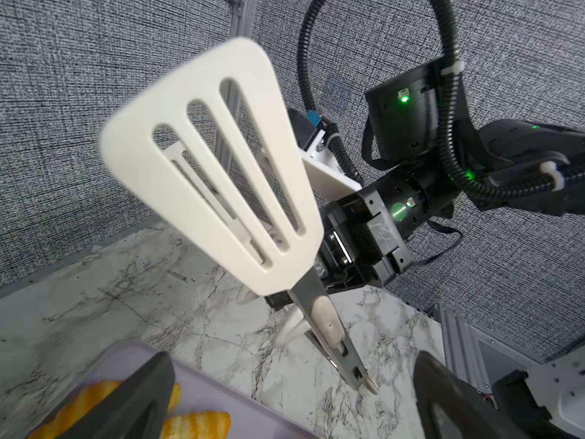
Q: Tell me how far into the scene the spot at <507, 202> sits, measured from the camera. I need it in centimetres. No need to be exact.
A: 20 centimetres.
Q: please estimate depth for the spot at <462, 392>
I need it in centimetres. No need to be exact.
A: 7 centimetres.
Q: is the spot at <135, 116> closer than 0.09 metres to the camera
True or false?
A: True.
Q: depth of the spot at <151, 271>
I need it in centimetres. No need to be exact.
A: 47 centimetres.
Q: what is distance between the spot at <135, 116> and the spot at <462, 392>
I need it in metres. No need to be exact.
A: 0.12 metres.
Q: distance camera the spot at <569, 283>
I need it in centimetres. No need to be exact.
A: 52 centimetres.
